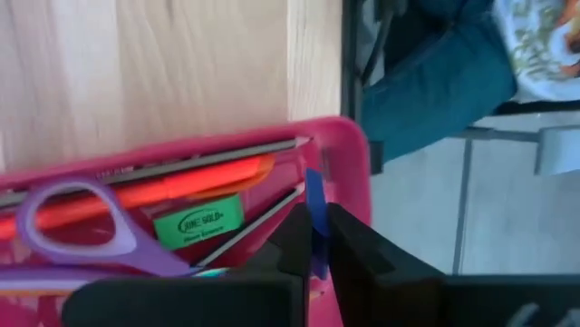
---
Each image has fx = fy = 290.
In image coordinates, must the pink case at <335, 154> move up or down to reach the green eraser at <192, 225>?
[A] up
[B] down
B
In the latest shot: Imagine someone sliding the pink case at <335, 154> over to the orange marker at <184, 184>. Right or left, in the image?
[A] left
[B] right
A
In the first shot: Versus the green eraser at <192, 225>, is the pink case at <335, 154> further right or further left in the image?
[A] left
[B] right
B
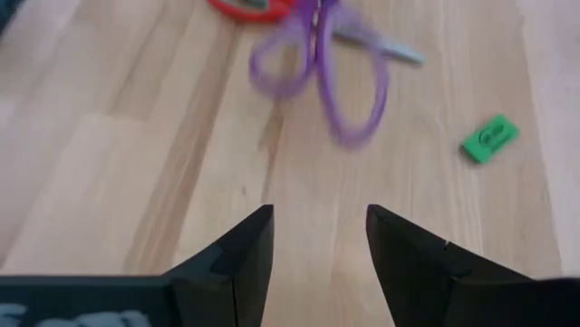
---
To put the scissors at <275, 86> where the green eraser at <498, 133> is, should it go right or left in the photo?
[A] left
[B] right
B
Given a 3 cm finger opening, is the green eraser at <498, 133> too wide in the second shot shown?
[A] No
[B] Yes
A
